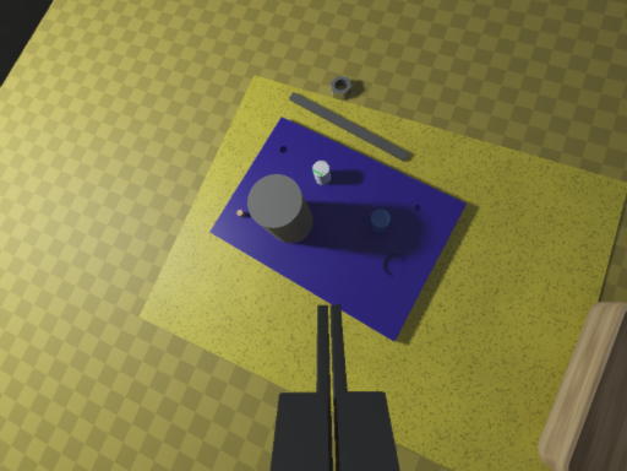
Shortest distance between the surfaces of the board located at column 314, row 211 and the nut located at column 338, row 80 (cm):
5 cm
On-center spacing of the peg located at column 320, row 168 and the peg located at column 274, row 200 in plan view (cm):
5 cm
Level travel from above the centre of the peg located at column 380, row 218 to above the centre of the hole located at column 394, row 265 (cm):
4 cm
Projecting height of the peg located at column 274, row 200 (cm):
6 cm
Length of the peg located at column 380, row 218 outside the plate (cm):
2 cm
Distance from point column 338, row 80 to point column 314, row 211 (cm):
14 cm
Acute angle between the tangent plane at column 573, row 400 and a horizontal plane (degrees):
90 deg
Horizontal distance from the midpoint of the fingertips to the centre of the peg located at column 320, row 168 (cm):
12 cm
